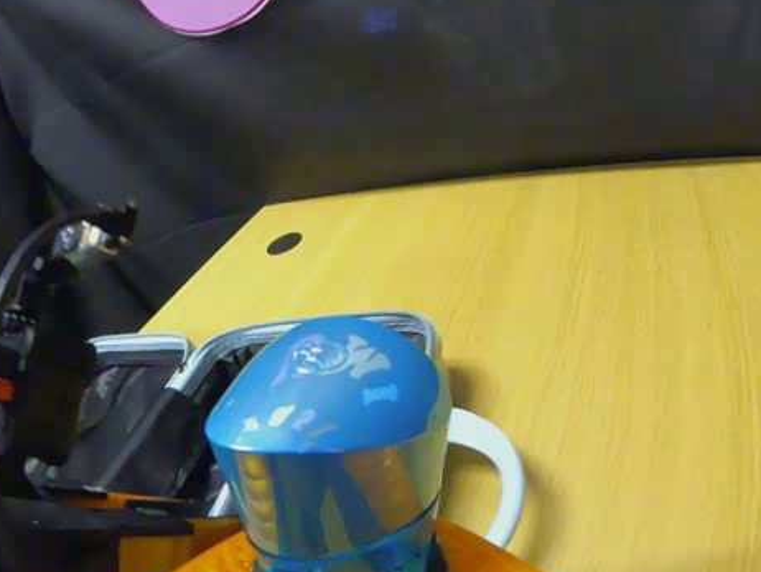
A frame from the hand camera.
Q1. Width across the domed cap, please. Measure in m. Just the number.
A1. 0.036

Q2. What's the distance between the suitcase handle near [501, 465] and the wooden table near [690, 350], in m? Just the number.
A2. 0.205

